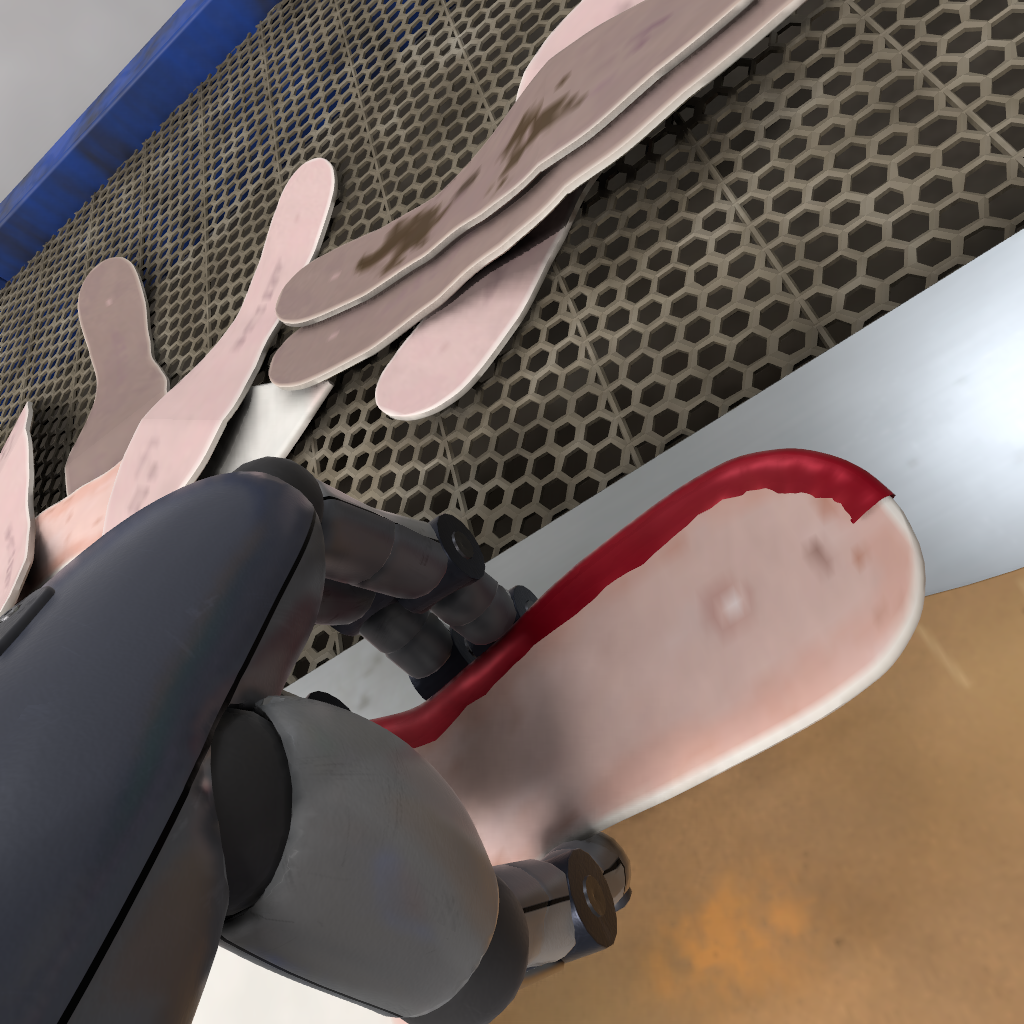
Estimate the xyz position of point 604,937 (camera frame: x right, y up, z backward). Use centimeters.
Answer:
(1.6, -7.3, -14.7)

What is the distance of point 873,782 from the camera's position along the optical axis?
0.614ft

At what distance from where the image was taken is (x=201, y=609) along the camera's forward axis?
0.101m

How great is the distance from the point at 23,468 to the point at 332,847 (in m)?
0.463

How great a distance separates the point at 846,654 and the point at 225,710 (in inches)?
4.11

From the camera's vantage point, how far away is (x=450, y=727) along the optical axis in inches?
7.55

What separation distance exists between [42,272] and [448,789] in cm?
71.8

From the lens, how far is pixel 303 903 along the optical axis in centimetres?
9.3

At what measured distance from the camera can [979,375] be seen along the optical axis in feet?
0.695

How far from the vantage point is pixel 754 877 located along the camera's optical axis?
0.194 m

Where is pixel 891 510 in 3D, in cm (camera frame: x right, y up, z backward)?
(6.8, 0.0, -15.4)

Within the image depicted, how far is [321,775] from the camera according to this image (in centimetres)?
9.5

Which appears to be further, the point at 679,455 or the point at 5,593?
the point at 5,593

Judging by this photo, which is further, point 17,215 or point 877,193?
point 17,215

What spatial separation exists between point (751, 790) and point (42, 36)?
78.2 cm

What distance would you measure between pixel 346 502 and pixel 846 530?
3.52 inches

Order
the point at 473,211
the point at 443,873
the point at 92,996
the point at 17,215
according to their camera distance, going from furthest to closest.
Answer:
1. the point at 17,215
2. the point at 473,211
3. the point at 443,873
4. the point at 92,996

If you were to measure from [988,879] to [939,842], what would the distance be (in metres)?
0.010

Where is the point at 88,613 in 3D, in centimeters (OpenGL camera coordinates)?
(-4.7, -1.1, -9.6)

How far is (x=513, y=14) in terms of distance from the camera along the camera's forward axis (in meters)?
0.417

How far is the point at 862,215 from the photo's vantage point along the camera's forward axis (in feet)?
0.834

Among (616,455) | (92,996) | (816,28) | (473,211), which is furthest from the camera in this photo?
(816,28)

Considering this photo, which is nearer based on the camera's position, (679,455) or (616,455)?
(679,455)
